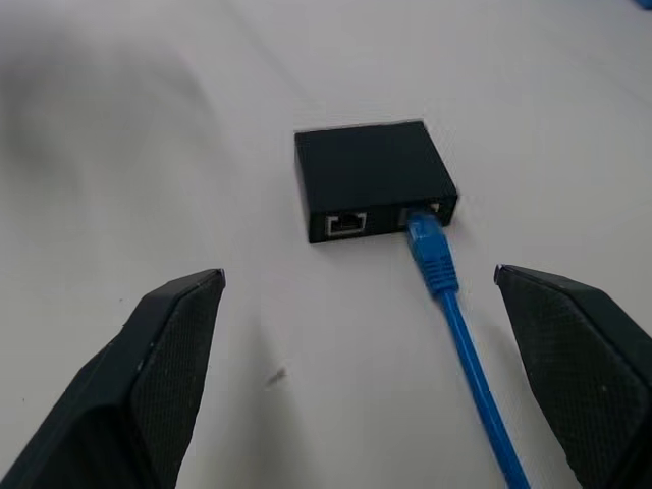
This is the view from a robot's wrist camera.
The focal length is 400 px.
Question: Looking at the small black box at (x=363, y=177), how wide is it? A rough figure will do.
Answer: Looks like 5 cm.

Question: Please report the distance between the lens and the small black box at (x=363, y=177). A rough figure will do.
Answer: About 15 cm from the camera.

